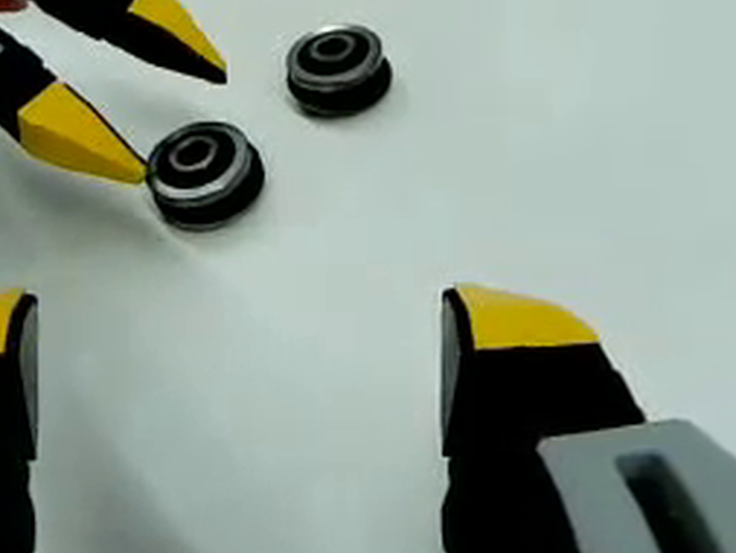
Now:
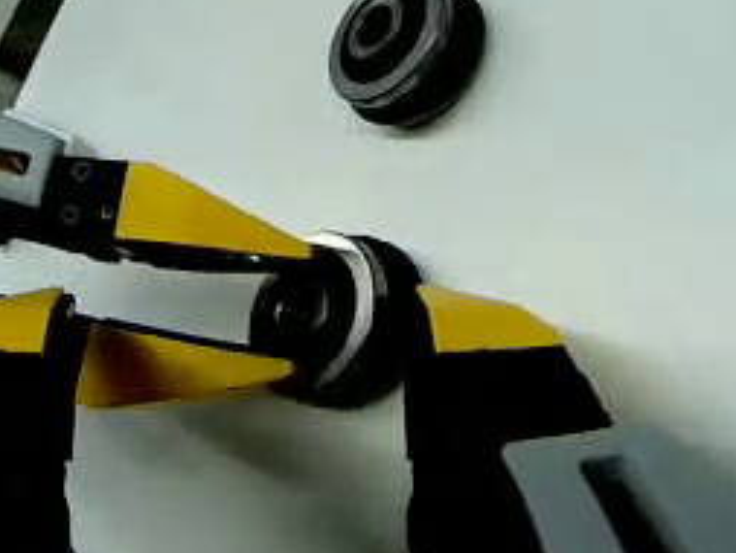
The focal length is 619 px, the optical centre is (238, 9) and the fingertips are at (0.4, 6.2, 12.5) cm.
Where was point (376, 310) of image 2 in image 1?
[228, 186]
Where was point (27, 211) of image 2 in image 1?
out of view
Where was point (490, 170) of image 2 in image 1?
[335, 159]
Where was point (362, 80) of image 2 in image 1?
[304, 67]
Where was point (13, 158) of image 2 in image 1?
out of view
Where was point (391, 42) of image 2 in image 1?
[334, 61]
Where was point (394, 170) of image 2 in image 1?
[284, 125]
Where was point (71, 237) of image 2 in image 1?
[78, 12]
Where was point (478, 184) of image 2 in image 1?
[324, 161]
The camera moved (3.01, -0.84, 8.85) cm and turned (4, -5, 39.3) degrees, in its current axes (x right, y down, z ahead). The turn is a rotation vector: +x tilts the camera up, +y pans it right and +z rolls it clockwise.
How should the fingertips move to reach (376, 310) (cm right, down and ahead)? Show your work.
Match in image 1: (228, 186)
Lens distortion: too large to triangulate
Depth ≈ 11.6 cm
Right of the camera ≈ 2.9 cm
Down from the camera ≈ 6.3 cm
From the fingertips = (right, down, depth) - fingertips = (2.9, 6.3, 11.6) - (0.4, 6.2, 12.5) = (2.5, 0.1, -0.9) cm
Between the fingers? maybe
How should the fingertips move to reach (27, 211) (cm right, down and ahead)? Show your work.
Match in image 1: out of view, so can't triangulate
Depth ≈ 14.6 cm
Right of the camera ≈ -5.4 cm
Down from the camera ≈ 5.2 cm
From the fingertips = (right, down, depth) - fingertips = (-5.4, 5.2, 14.6) - (0.4, 6.2, 12.5) = (-5.8, -1.0, 2.1) cm
Between the fingers? no
